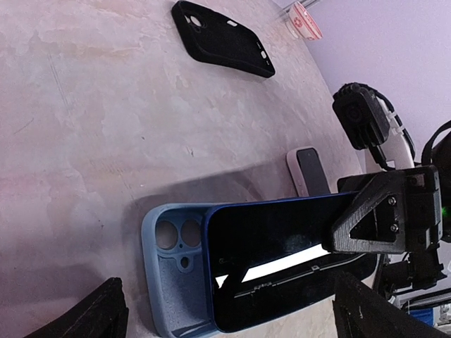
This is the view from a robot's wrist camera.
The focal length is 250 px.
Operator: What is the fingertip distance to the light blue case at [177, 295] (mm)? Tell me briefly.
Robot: Around 42 millimeters, I'd say.
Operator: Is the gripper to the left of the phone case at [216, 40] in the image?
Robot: No.
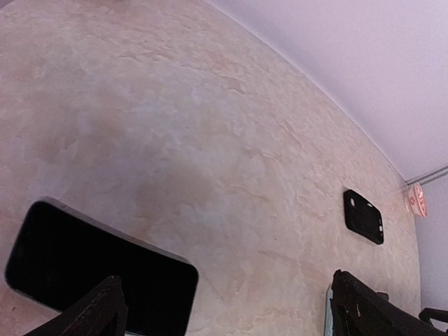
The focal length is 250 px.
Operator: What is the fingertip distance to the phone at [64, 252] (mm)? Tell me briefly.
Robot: Around 124 millimeters, I'd say.
